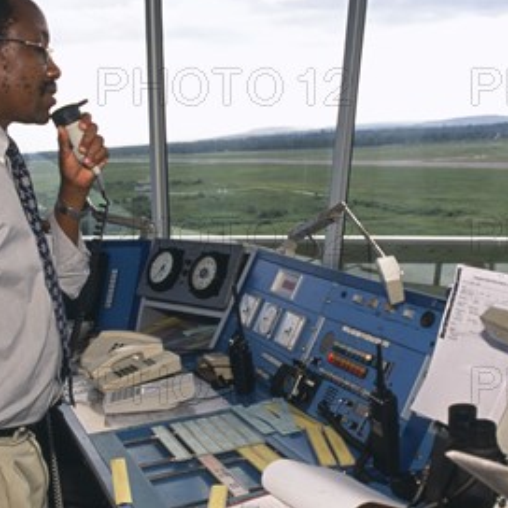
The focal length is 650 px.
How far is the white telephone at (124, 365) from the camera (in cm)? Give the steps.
Edge pixels: (80, 372), (177, 354)
Actual span across the line of sight ≈ 32.8 cm
Span in pixels = √((177 - 80)² + (372 - 354)²) = 99 px
Depth = focal length × actual span / span in pixels = 650 × 32.8 / 99 = 215.4 cm
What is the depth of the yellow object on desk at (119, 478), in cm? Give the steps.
Edge pixels: (116, 457), (123, 505)
Actual span across the line of sight ≈ 11.7 cm
Span in pixels = √((123 - 116)² + (505 - 457)²) = 49 px
Depth = focal length × actual span / span in pixels = 650 × 11.7 / 49 = 155.2 cm
